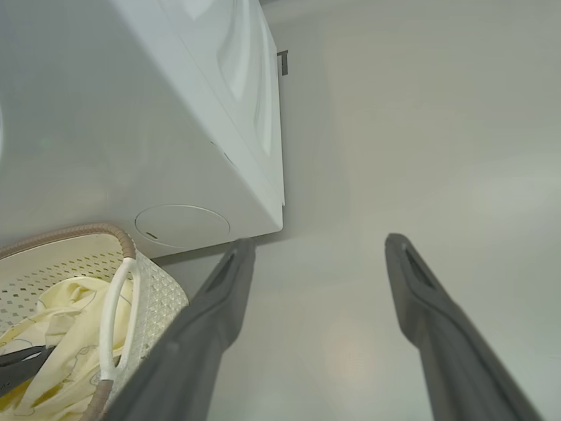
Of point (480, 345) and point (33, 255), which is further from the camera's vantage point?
point (33, 255)

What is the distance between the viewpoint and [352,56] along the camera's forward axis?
0.67 metres

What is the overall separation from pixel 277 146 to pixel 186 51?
0.25 metres

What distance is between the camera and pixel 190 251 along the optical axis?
523 millimetres

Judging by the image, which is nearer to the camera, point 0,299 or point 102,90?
point 102,90

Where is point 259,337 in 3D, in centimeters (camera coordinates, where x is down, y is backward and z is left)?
(16.0, -41.4, 2.7)

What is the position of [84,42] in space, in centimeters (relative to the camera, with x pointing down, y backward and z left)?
(-11.4, -24.4, 13.3)

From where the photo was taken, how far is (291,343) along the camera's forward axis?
0.40 meters

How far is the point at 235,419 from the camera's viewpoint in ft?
1.21

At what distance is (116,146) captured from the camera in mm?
320

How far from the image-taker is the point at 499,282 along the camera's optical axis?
344 mm

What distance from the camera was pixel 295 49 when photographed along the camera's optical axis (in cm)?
74.8

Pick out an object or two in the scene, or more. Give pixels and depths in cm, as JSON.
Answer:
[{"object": "white washing machine", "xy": [113, 97], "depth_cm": 27.8}]

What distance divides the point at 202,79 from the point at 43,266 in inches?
13.26

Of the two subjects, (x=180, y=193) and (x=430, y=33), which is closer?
(x=180, y=193)

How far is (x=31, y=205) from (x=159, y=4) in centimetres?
26.1

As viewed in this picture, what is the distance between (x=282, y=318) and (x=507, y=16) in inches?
26.48

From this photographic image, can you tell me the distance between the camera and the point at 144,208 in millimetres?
396
